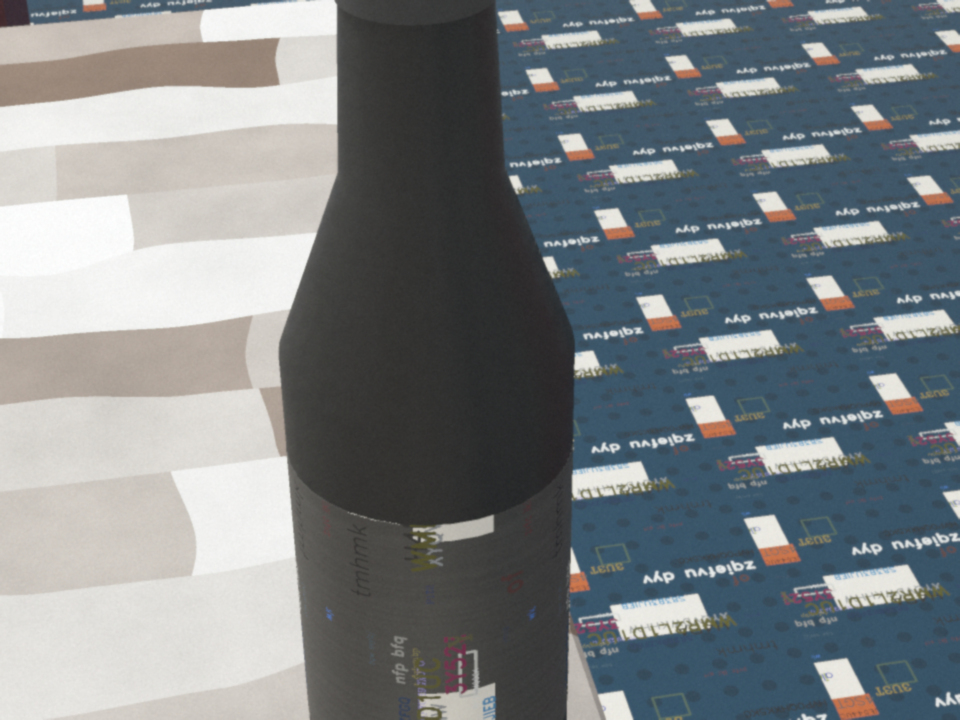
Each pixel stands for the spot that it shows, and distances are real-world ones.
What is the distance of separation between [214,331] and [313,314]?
0.918ft

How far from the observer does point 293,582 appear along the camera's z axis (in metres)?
0.525

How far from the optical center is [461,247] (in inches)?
13.56

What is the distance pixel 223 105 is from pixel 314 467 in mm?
429

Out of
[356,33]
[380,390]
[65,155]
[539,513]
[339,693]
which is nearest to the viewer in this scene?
[356,33]

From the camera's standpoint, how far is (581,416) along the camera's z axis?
2.116 meters

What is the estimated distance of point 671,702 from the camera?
1740 mm

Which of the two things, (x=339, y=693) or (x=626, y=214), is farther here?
(x=626, y=214)

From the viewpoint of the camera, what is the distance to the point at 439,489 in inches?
14.17

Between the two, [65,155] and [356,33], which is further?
[65,155]

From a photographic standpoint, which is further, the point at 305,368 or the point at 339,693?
the point at 339,693

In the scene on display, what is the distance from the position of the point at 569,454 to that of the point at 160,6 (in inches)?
110.74

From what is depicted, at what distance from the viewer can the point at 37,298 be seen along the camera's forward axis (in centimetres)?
65.0

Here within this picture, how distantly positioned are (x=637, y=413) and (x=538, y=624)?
5.691 ft

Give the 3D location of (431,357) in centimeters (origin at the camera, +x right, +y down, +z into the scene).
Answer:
(-0.9, 0.0, 34.8)

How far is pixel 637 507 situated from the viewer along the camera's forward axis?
197.9cm

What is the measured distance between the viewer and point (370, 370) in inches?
13.80

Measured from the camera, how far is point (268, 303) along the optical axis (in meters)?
0.646

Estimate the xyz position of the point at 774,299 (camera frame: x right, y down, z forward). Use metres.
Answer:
(0.366, -0.075, 2.315)

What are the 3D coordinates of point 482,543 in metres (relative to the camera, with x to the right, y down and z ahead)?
(0.001, 0.036, 0.370)

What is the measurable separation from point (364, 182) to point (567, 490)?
0.276 ft

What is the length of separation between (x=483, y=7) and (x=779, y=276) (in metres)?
2.069

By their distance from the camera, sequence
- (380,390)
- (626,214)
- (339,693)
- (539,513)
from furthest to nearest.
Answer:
(626,214) → (339,693) → (539,513) → (380,390)
